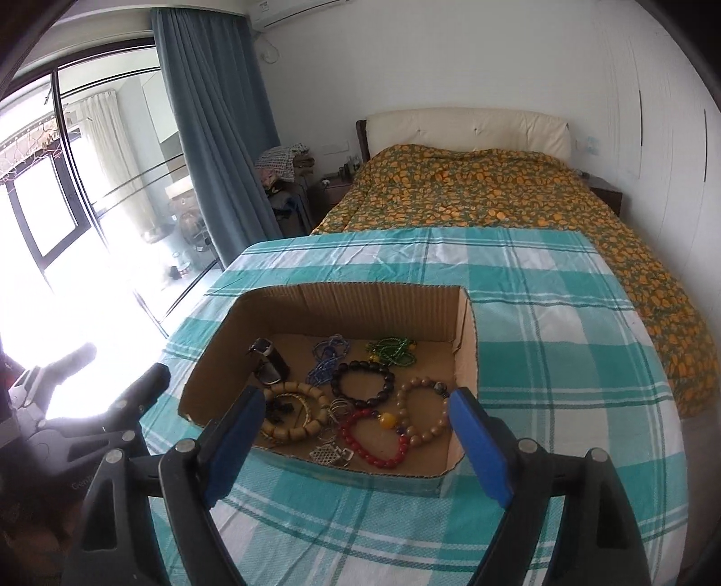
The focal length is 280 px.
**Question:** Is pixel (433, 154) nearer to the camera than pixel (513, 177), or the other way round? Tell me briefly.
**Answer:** Looking at pixel (513, 177) and pixel (433, 154), the camera sits closer to pixel (513, 177).

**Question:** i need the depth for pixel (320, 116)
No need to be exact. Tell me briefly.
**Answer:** In camera coordinates, pixel (320, 116) has a depth of 1.9 m.

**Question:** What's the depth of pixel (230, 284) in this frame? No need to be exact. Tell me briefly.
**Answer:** The depth of pixel (230, 284) is 0.6 m.

